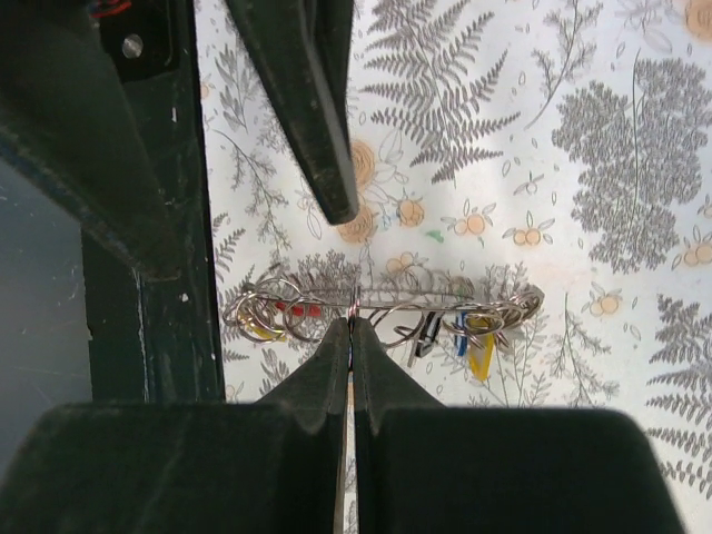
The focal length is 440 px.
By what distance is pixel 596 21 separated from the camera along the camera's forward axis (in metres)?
0.274

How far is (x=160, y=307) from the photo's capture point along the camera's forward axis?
34.9 cm

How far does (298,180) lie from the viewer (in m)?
0.322

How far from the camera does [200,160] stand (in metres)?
0.347

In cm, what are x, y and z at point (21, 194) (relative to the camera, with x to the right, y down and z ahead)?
(-30.4, -7.1, 39.2)

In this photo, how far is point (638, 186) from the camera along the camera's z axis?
0.264 m

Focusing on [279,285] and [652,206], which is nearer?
[652,206]

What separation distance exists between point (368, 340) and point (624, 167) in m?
0.234

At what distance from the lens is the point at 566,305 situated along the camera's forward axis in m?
0.272

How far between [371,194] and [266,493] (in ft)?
0.932

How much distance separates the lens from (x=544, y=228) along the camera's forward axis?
27.7 cm

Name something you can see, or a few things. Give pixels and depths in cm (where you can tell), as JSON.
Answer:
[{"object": "blue key", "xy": [461, 338], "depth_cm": 28.4}, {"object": "red key", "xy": [294, 312], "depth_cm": 31.6}, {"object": "yellow key", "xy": [481, 356], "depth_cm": 28.2}, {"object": "edge-on keyring", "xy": [354, 303]}]

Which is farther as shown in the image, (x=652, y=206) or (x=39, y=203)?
(x=39, y=203)

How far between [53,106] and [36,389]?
38.9 centimetres

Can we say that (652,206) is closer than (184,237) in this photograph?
Yes

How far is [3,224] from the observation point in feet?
1.301

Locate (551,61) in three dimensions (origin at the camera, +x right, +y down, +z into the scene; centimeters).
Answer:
(12.6, -13.6, 28.0)

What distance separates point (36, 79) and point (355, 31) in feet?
0.900
